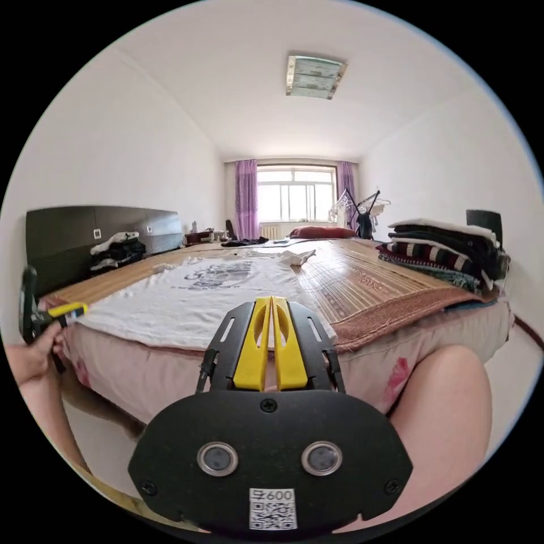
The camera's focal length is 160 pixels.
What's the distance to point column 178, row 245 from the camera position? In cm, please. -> About 227.2cm from the camera.
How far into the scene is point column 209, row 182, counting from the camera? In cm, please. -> Point column 209, row 182 sits about 337.5cm away.
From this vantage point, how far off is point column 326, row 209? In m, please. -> Point column 326, row 209 sits about 4.588m away.
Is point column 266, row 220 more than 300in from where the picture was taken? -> No
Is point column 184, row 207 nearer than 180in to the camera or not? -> Yes
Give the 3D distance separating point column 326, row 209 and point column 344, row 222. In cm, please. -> Around 135.8cm, point to point.
